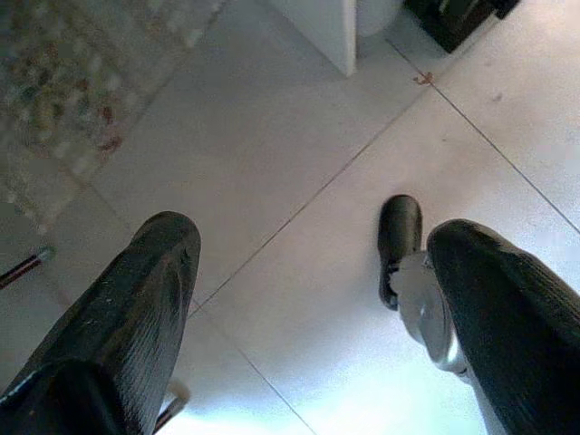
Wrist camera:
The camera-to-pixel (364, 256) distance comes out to 64.2 cm.
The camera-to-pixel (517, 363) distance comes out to 6.7 cm.
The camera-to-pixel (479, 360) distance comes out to 7.8 cm.
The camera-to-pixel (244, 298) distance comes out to 68.7 cm.
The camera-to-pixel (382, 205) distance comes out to 63.1 cm.
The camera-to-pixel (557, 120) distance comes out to 57.9 cm.
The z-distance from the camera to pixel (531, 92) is 58.3 cm.
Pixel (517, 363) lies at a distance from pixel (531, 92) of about 65.9 cm.
